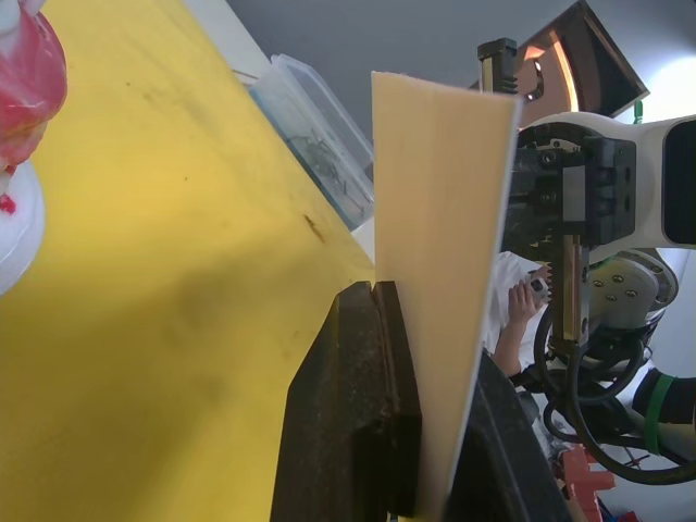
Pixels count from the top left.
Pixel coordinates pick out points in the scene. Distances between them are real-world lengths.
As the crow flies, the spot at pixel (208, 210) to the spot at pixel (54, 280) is 0.105 m.
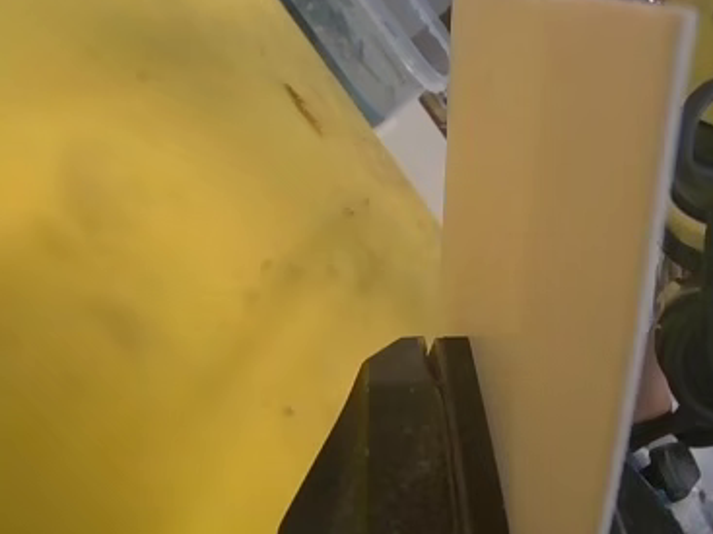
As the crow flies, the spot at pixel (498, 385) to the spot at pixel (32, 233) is 0.142 m.
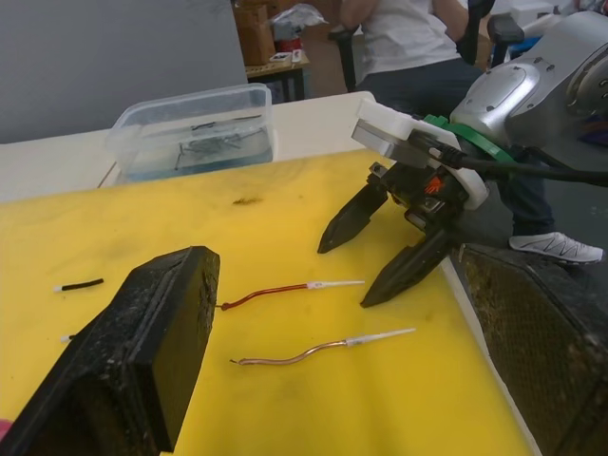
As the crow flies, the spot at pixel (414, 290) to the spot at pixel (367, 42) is 0.957 m.
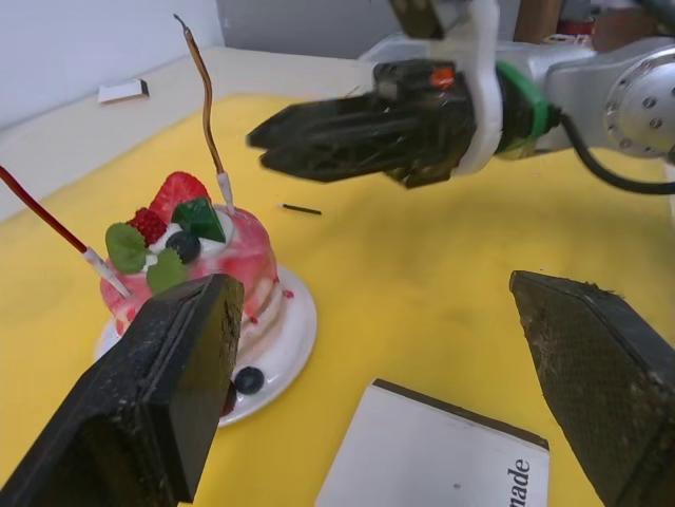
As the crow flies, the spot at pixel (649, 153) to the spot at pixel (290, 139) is 0.195 m.
